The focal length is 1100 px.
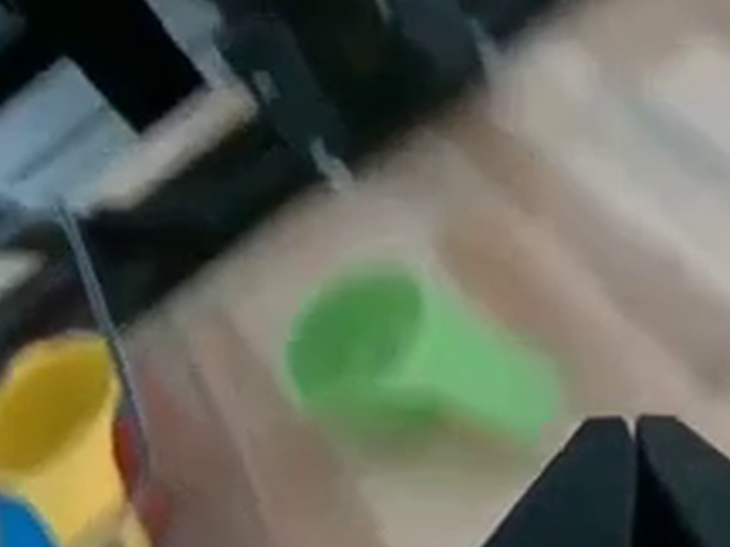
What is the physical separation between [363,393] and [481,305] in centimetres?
8.4

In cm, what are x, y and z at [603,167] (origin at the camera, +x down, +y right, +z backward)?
(-5.2, 11.7, -51.8)

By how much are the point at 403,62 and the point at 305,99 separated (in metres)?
0.06

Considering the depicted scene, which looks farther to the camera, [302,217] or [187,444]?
[302,217]

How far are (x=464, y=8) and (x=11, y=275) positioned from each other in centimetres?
33.6

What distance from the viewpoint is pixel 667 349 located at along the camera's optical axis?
0.42 meters

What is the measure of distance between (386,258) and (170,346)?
134mm

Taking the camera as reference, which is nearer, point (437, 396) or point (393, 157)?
point (437, 396)

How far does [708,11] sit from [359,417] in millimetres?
283

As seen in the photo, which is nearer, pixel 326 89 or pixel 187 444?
pixel 187 444

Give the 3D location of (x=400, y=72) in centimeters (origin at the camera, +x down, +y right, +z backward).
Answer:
(-11.3, 2.2, -61.7)

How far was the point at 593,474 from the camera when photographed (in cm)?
8.7

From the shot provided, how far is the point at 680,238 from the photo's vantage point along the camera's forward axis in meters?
0.46

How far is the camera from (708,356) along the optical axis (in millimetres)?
412

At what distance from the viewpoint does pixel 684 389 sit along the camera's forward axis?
40.7 centimetres

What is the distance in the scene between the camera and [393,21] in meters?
0.61

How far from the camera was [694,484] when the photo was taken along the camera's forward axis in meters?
0.09

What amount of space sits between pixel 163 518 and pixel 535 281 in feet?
0.67

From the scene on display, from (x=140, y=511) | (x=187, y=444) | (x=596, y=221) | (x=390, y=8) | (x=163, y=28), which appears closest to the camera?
(x=140, y=511)

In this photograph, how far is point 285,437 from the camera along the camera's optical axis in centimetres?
51.2

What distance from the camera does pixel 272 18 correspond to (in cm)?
60.6

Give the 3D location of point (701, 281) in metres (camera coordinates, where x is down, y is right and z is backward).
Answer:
(0.003, 0.140, -0.437)

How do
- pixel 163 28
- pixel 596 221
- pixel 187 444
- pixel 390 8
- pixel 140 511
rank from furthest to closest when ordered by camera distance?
pixel 163 28 > pixel 390 8 > pixel 187 444 > pixel 596 221 > pixel 140 511
